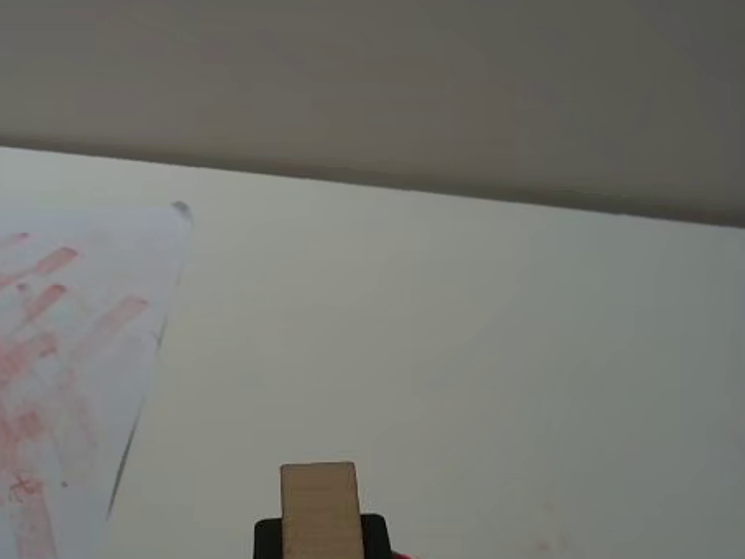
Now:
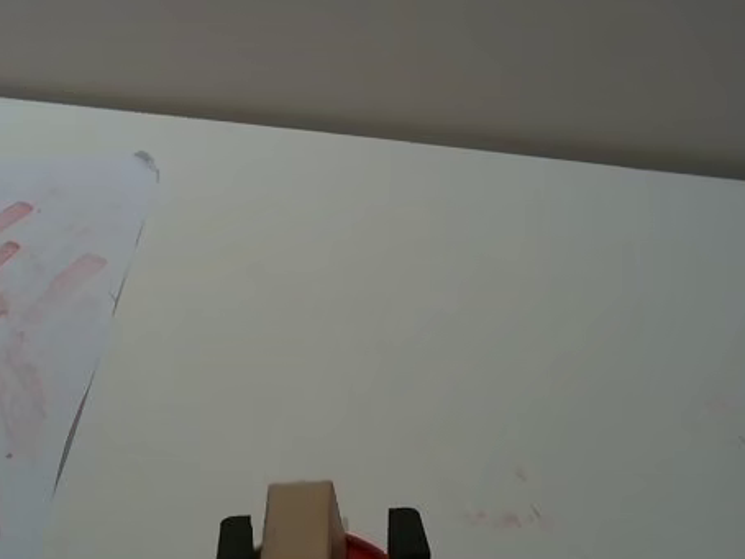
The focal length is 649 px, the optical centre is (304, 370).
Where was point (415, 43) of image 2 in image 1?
[434, 105]
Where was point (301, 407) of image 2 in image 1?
[337, 438]
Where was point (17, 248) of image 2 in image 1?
[63, 290]
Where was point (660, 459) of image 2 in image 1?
[672, 484]
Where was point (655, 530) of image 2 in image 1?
[670, 550]
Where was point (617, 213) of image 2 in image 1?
[622, 259]
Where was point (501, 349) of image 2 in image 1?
[521, 384]
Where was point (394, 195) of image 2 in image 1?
[416, 243]
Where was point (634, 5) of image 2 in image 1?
[633, 76]
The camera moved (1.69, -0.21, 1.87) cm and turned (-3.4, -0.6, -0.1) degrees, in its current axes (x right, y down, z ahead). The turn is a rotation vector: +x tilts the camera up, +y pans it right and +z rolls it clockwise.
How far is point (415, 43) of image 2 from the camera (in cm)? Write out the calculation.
In image 1: (434, 105)
Lens distortion: small
Without the rotation = (434, 105) rotated by (3.4, 0.6, 0.1) degrees = (445, 58)
Shift in x = 445 - 415 = 30 px
Pixels from centre = 445 - 304 = 141 px
Depth = (focal length * move right - pixels from centre * move ahead) / shift = (649 * 1.69 - 141 * 1.87) / 30 = (1096.81 - 263.67) / 30 = 833.14 / 30 = 27.8 cm
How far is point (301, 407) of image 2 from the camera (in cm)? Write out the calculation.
In image 1: (337, 438)
Lens distortion: small
Without the rotation = (337, 438) rotated by (3.4, 0.6, 0.1) degrees = (344, 399)
Shift in x = 344 - 301 = 43 px
Pixels from centre = 344 - 304 = 40 px
Depth = (focal length * move right - pixels from centre * move ahead) / shift = (649 * 1.69 - 40 * 1.87) / 43 = (1096.81 - 74.8) / 43 = 1022.01 / 43 = 23.8 cm
